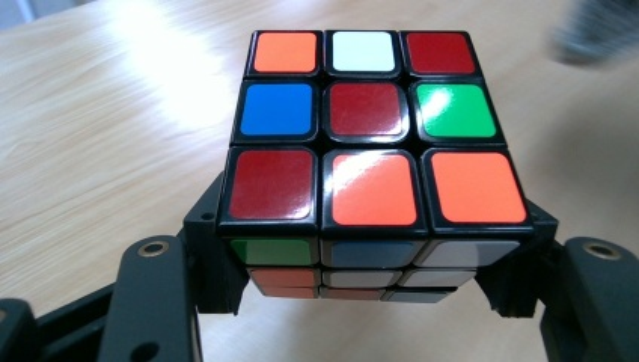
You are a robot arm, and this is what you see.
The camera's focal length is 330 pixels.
[request] If I'm looking through this camera, how far away is the point at <27, 115> in m?
[reply] 0.234 m.
[request] How far away does the point at <369, 168> sit from the point where this was shot in m?
[reply] 0.072 m.
[request] Estimate the distance between the camera and the point at <611, 186>. I need it in m.
[reply] 0.186 m.
